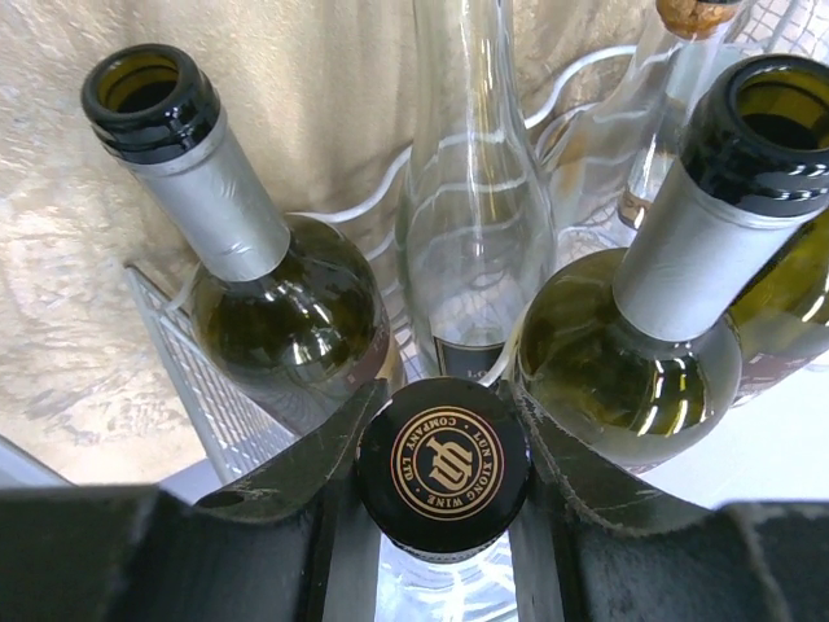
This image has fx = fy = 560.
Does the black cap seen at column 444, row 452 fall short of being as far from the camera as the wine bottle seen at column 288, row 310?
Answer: yes
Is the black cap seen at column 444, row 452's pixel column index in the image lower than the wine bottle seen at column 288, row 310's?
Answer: no
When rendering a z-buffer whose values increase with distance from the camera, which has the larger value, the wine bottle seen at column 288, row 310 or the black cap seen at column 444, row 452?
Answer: the wine bottle
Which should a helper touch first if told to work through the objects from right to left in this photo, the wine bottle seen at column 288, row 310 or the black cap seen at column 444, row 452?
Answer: the black cap
